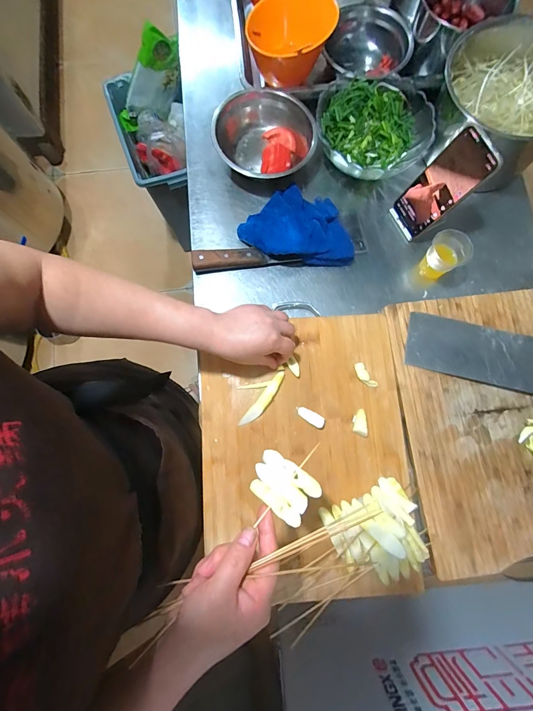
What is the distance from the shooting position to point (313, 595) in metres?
0.434

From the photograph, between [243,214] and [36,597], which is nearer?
[36,597]

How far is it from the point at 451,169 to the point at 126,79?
1.019 m

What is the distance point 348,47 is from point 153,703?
97.9 cm

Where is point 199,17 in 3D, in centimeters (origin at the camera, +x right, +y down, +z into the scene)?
(-13.6, -68.3, 66.0)

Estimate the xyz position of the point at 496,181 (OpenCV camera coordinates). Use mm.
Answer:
(417, -315, 594)

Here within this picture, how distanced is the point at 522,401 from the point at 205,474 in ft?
1.622

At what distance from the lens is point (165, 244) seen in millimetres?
1496

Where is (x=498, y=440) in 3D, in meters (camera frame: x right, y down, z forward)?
(0.348, 0.127, 0.492)

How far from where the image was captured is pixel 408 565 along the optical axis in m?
0.443

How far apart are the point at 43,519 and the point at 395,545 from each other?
1.266ft

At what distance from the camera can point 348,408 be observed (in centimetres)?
49.0

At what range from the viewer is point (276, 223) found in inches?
20.79

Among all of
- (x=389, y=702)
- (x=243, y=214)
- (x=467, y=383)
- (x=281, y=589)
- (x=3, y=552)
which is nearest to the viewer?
(x=3, y=552)

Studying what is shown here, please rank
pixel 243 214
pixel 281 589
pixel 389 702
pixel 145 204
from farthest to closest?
pixel 145 204
pixel 389 702
pixel 243 214
pixel 281 589

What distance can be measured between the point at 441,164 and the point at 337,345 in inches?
12.62

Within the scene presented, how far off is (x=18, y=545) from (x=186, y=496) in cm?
24.9

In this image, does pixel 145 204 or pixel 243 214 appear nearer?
pixel 243 214

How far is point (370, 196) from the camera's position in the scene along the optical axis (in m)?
0.600

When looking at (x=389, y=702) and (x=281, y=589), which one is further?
(x=389, y=702)

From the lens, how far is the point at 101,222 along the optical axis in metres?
1.417

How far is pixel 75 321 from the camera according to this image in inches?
13.34

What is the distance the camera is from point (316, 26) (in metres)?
0.536
